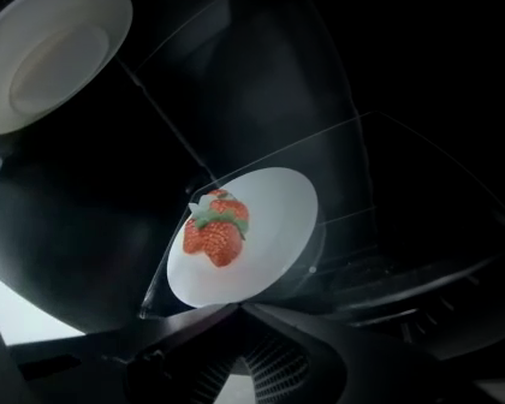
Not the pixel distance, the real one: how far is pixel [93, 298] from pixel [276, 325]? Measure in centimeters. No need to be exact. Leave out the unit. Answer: 17
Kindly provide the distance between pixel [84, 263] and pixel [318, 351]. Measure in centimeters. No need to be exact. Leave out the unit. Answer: 20
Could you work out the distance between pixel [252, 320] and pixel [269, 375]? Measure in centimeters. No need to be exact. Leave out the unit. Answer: 3
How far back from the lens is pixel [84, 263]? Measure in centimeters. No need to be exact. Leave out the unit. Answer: 13
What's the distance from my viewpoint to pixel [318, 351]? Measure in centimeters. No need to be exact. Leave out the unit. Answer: 5
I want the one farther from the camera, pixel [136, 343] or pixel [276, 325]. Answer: pixel [276, 325]
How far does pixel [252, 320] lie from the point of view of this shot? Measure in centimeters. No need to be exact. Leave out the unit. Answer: 9
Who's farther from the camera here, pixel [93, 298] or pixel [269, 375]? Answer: pixel [93, 298]
